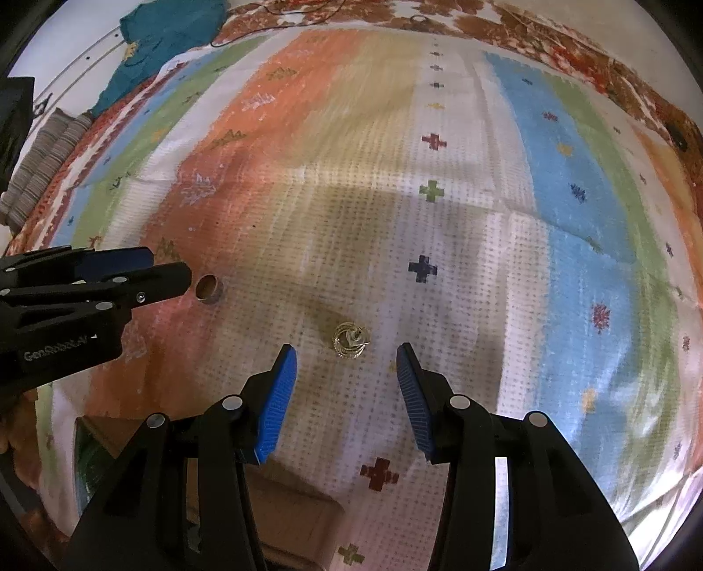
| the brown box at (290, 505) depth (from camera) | 11 cm |
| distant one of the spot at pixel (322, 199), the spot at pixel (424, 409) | the spot at pixel (322, 199) |
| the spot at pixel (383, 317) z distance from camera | 14 cm |
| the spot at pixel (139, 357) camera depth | 14 cm |
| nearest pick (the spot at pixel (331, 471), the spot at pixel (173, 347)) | the spot at pixel (331, 471) |
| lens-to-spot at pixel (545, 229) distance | 15 cm |
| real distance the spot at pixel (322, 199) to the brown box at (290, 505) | 19 cm |
